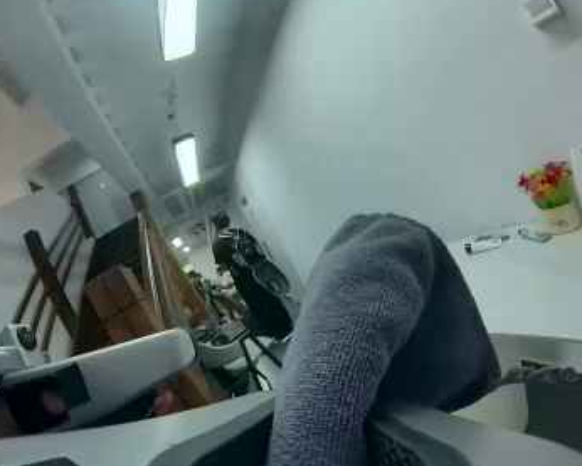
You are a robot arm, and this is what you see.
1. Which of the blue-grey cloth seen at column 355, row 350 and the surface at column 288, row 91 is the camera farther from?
the surface at column 288, row 91
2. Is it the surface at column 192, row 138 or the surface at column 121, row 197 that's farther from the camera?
the surface at column 121, row 197
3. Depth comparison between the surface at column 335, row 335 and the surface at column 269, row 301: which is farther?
the surface at column 269, row 301
